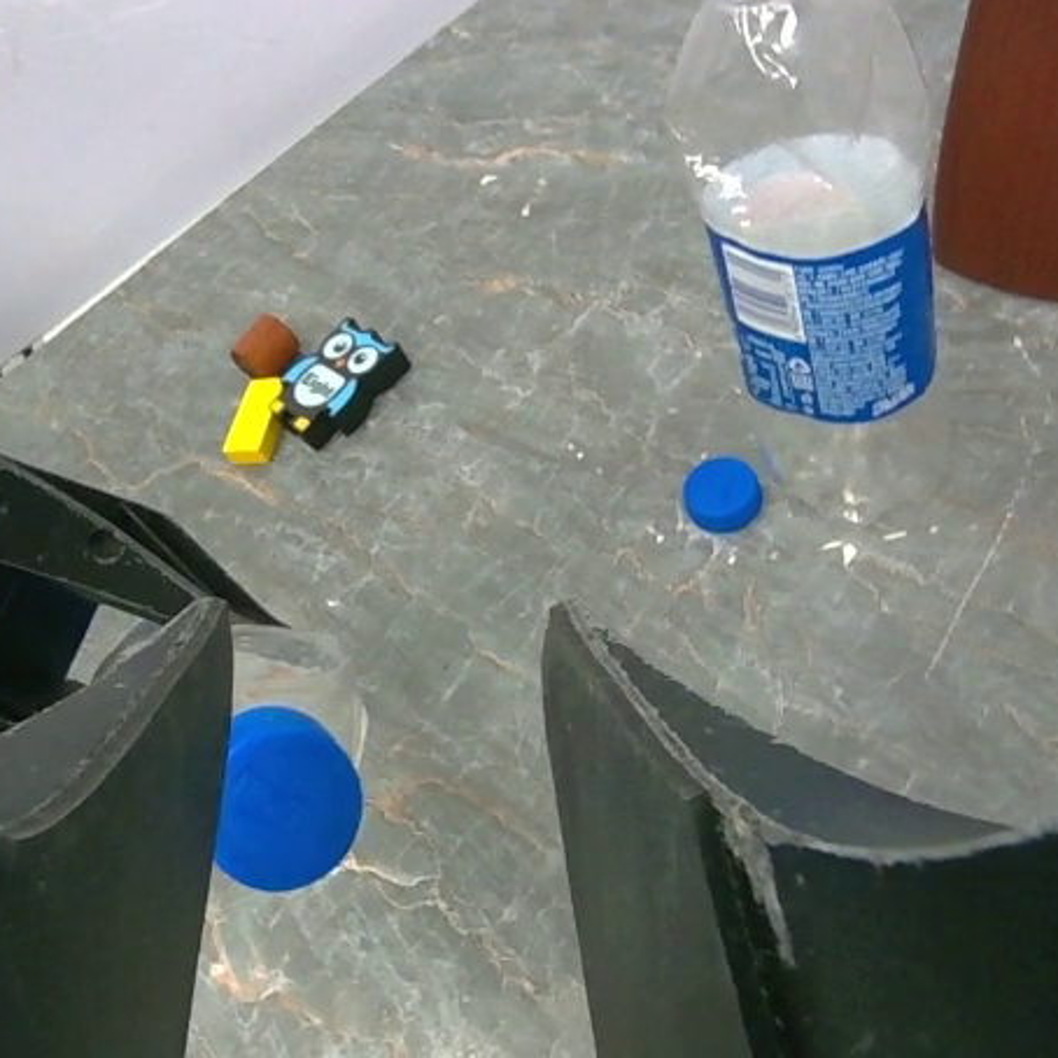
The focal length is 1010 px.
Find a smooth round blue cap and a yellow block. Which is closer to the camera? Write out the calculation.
Smooth round blue cap: pixel (721, 485), depth ≈ 40.1 cm
Yellow block: pixel (255, 422), depth ≈ 54.7 cm
Depths: 40.1 < 54.7
Answer: smooth round blue cap
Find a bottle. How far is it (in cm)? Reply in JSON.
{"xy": [798, 103], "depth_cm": 24.6}
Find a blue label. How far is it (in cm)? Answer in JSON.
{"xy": [833, 313], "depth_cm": 29.1}
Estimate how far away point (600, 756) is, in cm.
10.6
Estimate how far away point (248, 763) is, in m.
0.172
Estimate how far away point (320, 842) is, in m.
0.174
